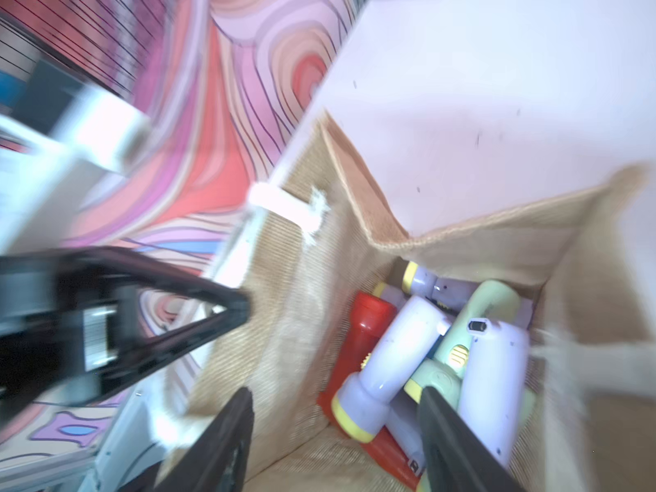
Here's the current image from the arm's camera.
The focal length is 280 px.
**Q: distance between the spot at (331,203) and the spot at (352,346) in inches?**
approx. 6.2 in

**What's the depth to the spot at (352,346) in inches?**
approx. 11.1 in

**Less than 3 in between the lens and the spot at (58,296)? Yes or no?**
no

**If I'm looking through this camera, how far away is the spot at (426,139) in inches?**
approx. 15.7 in

